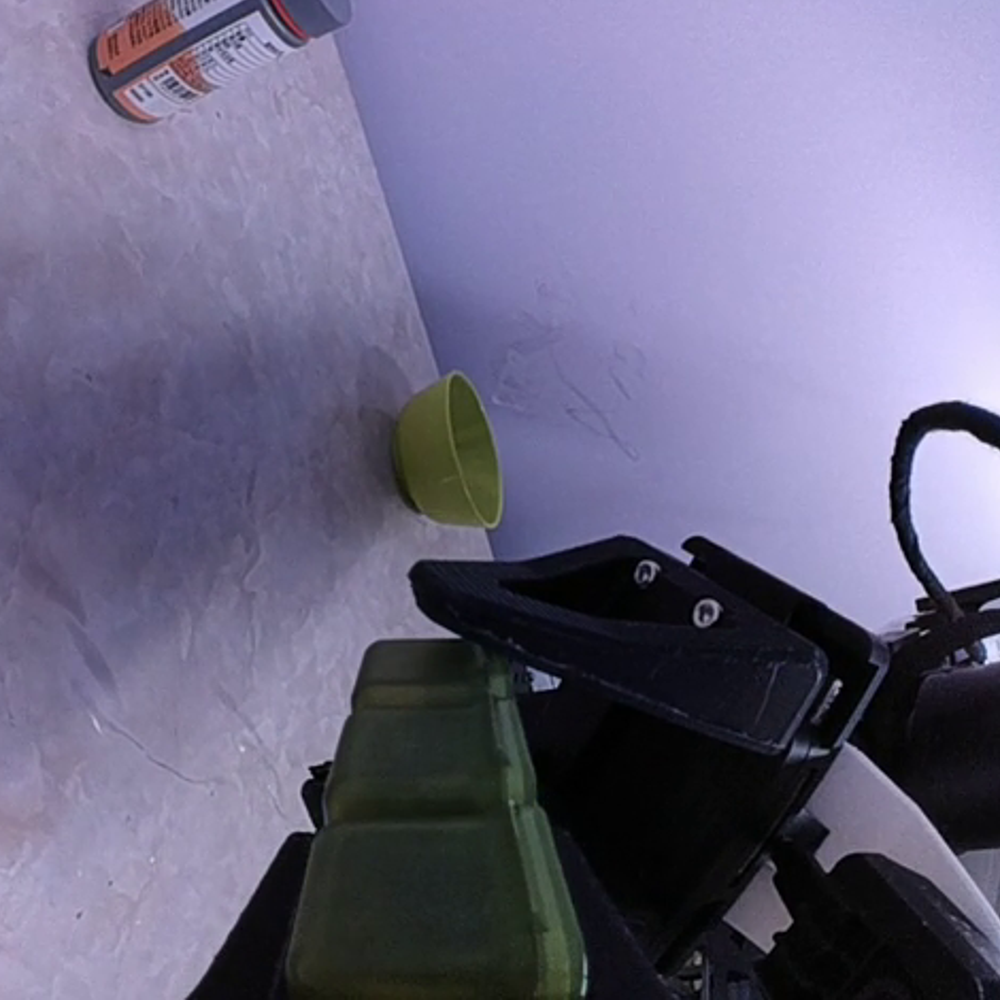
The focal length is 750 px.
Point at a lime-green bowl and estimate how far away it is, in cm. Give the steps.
Position in the image: (447, 469)
Edges: (431, 388), (458, 523)
Size in the image = √((458 - 431)² + (523 - 388)²) = 138 px
Actual size ≈ 9.3 cm
Distance from the camera = focal length · actual size / size in the image = 750 · 9.3 / 138 = 50.5 cm
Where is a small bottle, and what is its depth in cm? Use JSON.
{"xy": [192, 41], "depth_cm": 26.2}
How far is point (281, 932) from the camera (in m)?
0.067
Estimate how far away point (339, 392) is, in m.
0.457
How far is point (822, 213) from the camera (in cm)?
59.7
